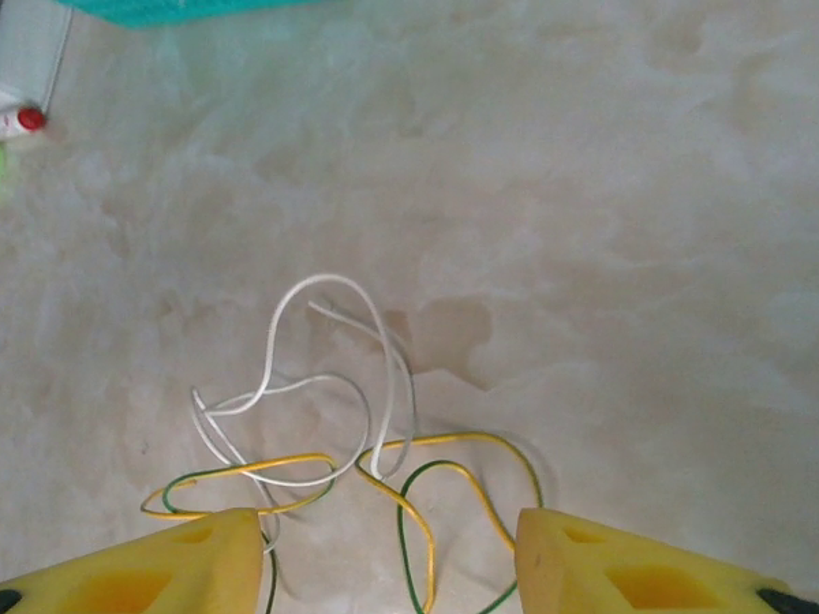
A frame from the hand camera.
- What's the sideways correction so the jaws line up with the red marker?
- Left 271 millimeters.
- Forward gap along the tool axis between gripper tips and the red marker?
- 338 millimeters.
- Which one, up or down in the camera frame, makes the tool point straight at the red marker?
- Up.
